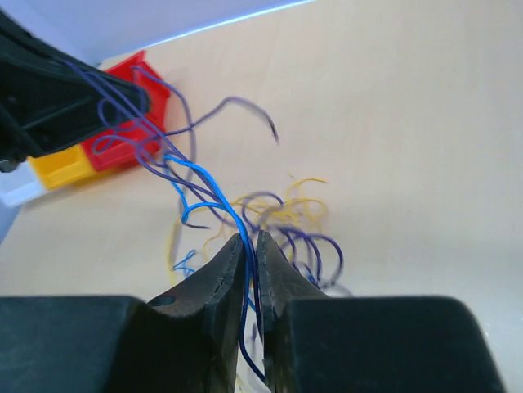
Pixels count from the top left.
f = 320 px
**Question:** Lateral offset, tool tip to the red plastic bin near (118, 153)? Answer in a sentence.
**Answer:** It's 225 millimetres to the left.

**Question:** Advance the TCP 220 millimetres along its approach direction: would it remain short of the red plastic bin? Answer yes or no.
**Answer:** Yes.

